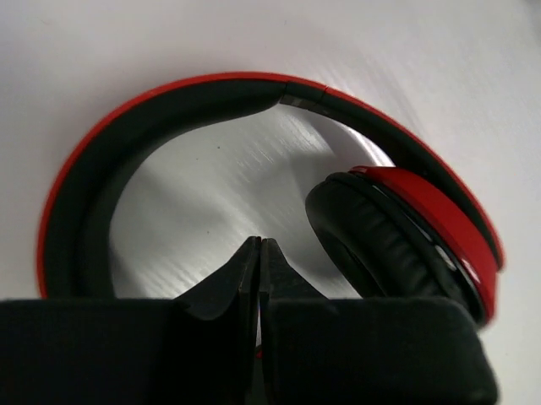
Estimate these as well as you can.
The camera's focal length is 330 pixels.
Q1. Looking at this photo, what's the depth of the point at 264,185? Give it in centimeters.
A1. Roughly 17.2 centimeters from the viewpoint.

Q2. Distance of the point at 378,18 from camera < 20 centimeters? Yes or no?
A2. Yes.

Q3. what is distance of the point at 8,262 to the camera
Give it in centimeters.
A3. Somewhere near 15.7 centimeters.

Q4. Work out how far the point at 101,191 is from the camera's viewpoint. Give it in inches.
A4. It's 5.6 inches away.

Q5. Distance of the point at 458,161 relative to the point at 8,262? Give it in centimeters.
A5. It's about 24.4 centimeters.

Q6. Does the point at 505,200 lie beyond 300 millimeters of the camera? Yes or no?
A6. No.

